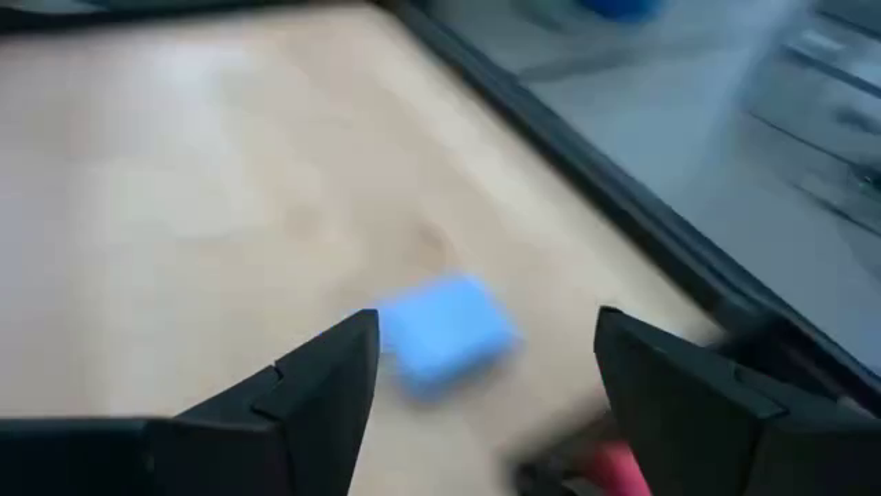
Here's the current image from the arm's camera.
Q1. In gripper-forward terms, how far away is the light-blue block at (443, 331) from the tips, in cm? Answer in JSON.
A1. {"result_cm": 8.0}

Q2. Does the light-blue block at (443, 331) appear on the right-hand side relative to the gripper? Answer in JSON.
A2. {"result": false}

